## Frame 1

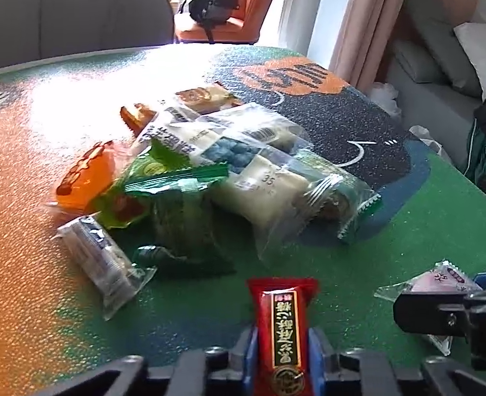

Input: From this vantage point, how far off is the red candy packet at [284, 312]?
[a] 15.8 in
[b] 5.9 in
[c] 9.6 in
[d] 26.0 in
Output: b
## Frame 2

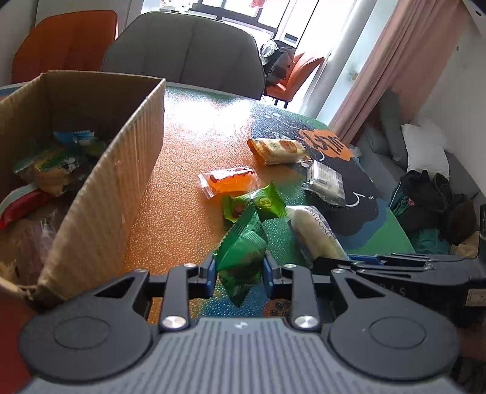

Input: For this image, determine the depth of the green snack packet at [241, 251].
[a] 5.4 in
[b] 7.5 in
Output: a
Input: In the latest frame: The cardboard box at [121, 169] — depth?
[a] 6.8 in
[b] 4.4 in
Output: b
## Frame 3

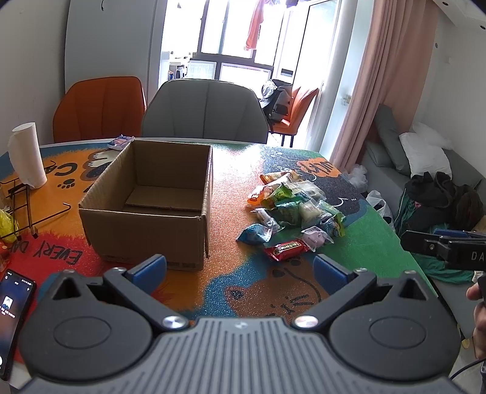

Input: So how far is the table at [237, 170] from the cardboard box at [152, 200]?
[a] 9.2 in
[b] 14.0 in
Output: a
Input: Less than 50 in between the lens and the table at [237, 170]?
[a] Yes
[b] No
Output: a
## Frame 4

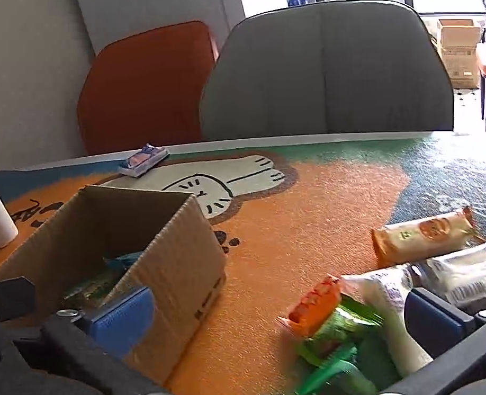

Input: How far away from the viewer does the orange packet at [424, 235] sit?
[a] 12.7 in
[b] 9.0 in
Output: a
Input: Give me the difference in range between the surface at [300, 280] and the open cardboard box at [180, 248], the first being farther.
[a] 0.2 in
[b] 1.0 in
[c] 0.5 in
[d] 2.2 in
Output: d
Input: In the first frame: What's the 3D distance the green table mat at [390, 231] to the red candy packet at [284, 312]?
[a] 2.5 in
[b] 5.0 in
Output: b
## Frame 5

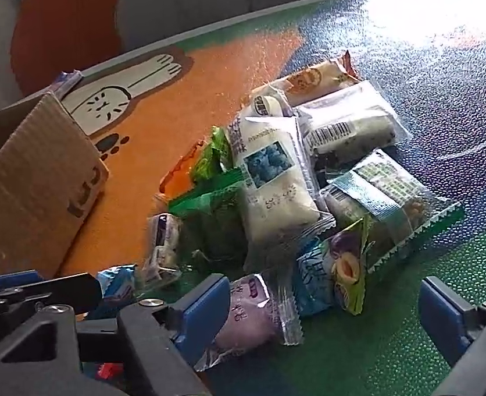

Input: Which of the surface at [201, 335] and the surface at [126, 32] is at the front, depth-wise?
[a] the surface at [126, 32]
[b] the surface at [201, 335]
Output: b
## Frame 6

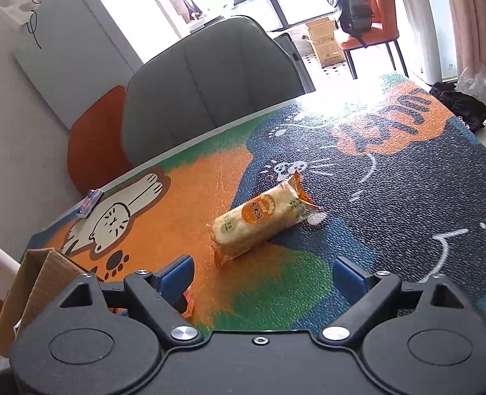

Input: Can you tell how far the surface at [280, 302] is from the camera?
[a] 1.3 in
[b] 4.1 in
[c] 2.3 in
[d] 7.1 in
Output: d
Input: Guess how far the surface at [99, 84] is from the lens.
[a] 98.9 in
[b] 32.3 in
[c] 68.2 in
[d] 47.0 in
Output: b
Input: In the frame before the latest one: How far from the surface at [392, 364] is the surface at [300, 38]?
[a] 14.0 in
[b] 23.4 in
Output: a
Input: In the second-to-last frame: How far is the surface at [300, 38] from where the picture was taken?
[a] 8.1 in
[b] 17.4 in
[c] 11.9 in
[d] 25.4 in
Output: b
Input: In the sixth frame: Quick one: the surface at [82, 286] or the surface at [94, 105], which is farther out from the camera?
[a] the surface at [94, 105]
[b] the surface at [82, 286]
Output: a
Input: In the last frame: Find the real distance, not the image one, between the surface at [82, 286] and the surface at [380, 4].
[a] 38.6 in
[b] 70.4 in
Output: b
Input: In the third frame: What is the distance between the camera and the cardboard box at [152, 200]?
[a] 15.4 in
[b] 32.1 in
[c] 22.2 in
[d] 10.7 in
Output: a
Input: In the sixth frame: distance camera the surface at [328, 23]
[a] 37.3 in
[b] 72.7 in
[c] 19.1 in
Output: b
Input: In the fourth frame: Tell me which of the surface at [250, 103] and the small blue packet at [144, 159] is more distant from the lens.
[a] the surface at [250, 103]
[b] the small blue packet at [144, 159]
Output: a
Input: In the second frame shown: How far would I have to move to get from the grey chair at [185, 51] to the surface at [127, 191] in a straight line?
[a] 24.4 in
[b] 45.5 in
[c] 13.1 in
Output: a
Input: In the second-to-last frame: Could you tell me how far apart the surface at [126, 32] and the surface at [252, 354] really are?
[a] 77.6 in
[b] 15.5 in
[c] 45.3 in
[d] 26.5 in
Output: d
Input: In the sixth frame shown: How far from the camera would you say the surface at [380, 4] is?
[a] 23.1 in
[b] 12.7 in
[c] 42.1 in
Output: c
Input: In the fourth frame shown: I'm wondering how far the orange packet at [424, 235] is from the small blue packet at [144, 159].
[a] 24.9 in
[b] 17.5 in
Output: b
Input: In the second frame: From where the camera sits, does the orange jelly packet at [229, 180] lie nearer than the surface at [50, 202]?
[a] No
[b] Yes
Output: a
